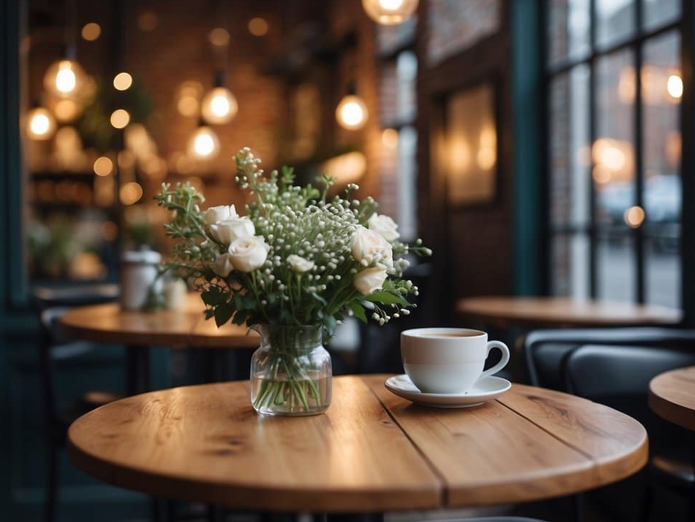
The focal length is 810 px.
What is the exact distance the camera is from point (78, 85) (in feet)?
25.1

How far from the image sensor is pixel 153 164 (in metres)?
8.32

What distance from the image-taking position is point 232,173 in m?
8.48

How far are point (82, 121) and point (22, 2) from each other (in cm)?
487

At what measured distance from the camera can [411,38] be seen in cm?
552

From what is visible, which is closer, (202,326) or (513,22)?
(202,326)

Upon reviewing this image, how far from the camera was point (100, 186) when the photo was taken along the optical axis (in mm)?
8329

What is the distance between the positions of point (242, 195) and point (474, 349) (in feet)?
24.0

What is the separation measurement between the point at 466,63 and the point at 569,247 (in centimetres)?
131

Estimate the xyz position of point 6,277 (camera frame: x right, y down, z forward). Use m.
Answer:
(-1.33, 0.06, 3.12)

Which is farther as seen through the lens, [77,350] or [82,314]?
[77,350]

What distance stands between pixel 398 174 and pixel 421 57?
1074 millimetres

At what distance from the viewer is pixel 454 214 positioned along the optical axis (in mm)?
5034

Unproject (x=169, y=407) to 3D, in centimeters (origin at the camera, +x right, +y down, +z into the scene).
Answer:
(-29, 24, 132)

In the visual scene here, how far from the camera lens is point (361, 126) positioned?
6409 mm

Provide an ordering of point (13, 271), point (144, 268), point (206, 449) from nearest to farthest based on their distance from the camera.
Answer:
point (206, 449)
point (144, 268)
point (13, 271)

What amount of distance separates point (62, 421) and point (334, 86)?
519 cm

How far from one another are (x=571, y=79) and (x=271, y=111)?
16.9 ft

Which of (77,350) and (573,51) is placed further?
(573,51)

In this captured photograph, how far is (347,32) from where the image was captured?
661 cm

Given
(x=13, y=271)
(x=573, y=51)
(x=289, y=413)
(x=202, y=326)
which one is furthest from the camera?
(x=573, y=51)

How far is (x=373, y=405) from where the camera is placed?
134 centimetres

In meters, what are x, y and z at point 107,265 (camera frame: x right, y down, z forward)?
(-1.95, 0.04, 6.56)
